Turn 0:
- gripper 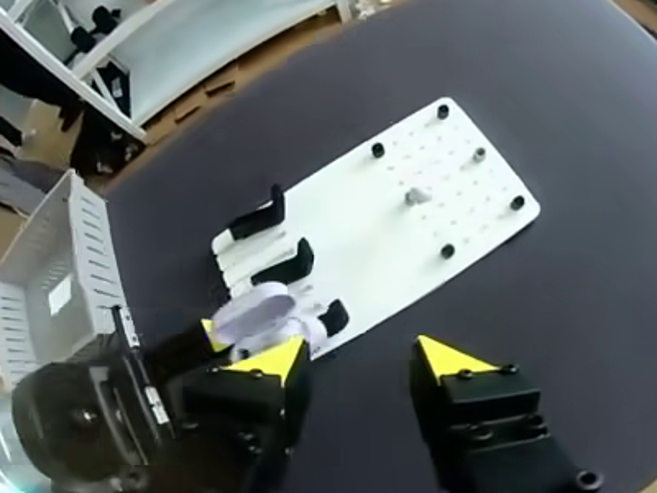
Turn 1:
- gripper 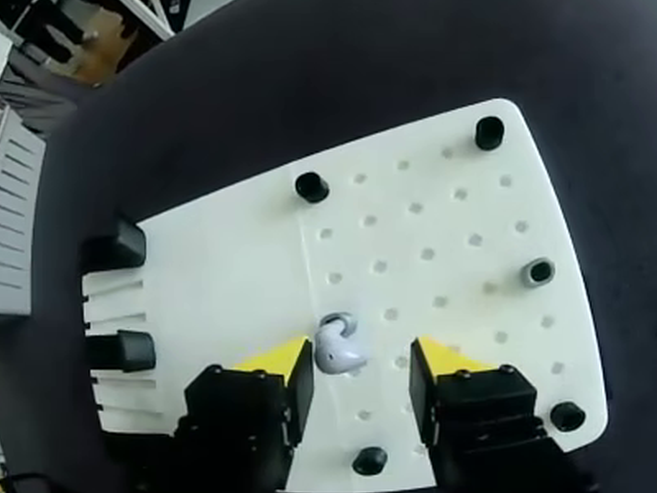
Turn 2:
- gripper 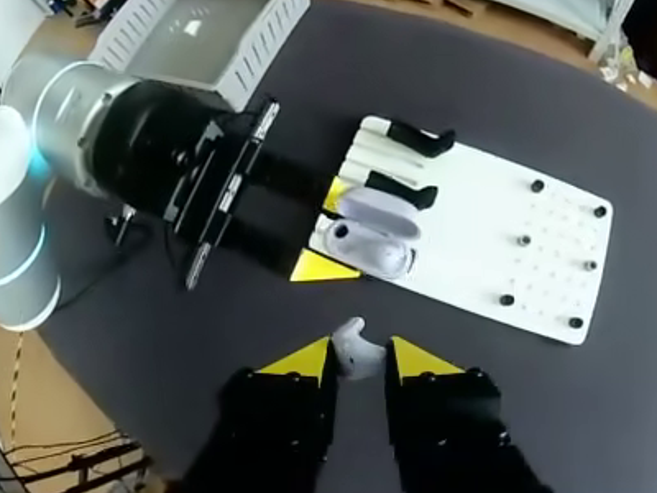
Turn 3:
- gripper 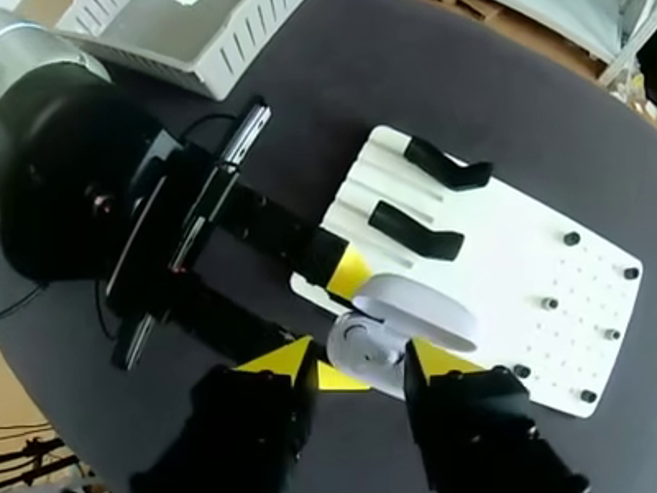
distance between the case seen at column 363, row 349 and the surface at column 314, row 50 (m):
0.308
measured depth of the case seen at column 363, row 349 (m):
0.122
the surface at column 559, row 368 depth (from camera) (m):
0.235
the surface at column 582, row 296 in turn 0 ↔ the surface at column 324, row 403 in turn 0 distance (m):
0.257
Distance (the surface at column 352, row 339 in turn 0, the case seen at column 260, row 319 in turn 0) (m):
0.154
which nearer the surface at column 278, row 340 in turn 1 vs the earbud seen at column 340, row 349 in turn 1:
earbud seen at column 340, row 349 in turn 1
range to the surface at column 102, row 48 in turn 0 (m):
0.956
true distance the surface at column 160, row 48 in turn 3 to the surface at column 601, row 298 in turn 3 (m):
0.553
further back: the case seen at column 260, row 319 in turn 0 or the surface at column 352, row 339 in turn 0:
surface at column 352, row 339 in turn 0
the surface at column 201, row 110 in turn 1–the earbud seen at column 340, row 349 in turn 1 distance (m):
0.180
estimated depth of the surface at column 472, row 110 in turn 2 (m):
0.342
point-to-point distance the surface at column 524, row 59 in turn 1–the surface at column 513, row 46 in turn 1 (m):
0.011
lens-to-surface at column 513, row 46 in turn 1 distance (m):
0.142
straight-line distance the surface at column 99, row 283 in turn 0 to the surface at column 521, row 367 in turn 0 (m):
0.457
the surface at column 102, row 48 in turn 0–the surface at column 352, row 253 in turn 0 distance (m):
1.327
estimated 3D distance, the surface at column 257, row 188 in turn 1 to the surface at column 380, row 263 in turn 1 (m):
0.074
